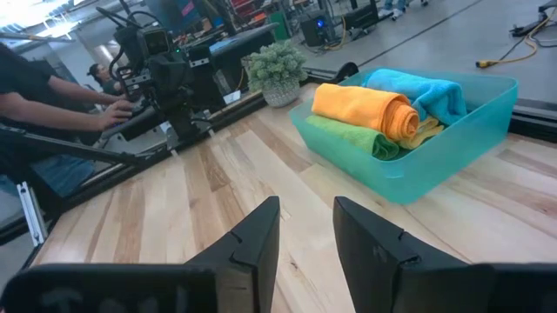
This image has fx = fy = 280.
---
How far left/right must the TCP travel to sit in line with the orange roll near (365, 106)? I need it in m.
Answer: Right 0.105 meters.
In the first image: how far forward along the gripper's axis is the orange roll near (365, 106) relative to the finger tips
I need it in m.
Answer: 0.279 meters.
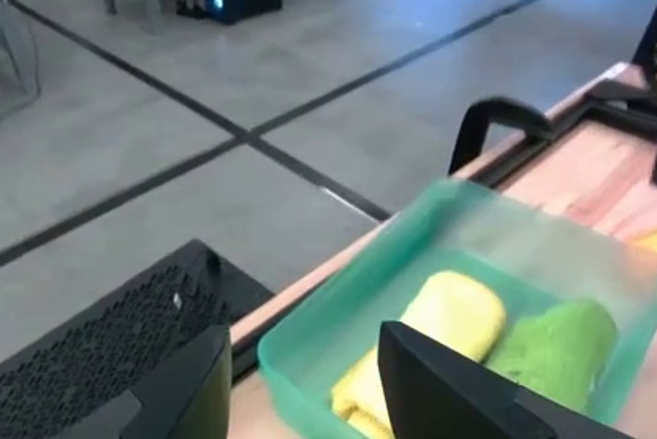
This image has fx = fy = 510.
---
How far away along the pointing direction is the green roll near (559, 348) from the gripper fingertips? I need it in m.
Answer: 0.184 meters.
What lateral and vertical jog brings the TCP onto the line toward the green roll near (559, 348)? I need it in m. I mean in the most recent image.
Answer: Right 0.180 meters, down 0.107 meters.
